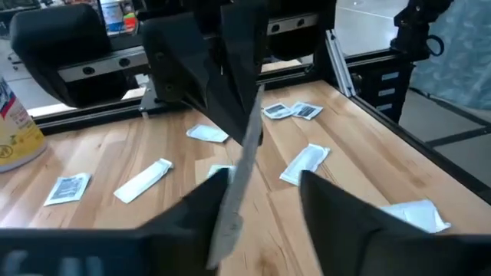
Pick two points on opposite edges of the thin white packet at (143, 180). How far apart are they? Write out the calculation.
Physical size ≈ 9.0 cm
Edges: (119, 198), (170, 161)
Apparent size = √((170 - 119)² + (198 - 161)²) = 63 px
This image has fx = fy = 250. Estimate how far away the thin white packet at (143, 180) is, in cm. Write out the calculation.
Distance from the camera = focal length × physical size / apparent size = 250 × 9.0 / 63 = 35.7 cm
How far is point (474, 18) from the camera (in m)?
1.70
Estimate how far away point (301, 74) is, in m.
0.62
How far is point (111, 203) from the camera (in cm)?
34.1
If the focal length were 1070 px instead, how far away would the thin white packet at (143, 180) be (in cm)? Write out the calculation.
Distance from the camera = focal length × physical size / apparent size = 1070 × 9.0 / 63 = 152.9 cm
